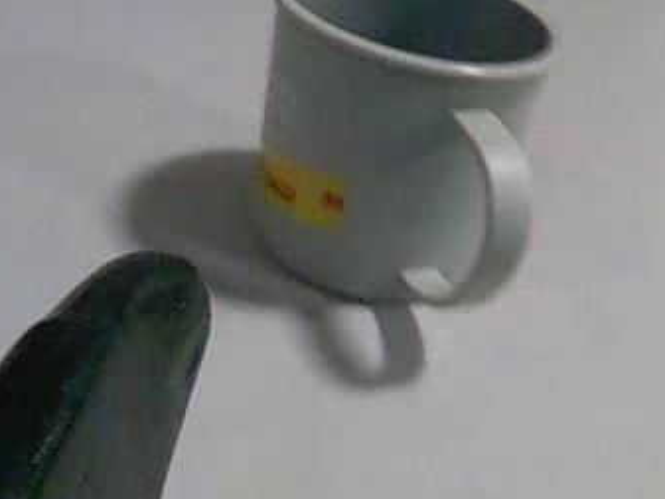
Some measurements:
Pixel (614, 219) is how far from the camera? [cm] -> About 29.7 centimetres
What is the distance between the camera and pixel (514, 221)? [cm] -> About 18.3 centimetres
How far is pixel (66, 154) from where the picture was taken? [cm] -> About 27.1 centimetres
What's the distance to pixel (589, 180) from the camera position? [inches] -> About 12.6 inches
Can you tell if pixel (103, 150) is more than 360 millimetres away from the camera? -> No
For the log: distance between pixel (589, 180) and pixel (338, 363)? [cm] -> About 15.9 centimetres
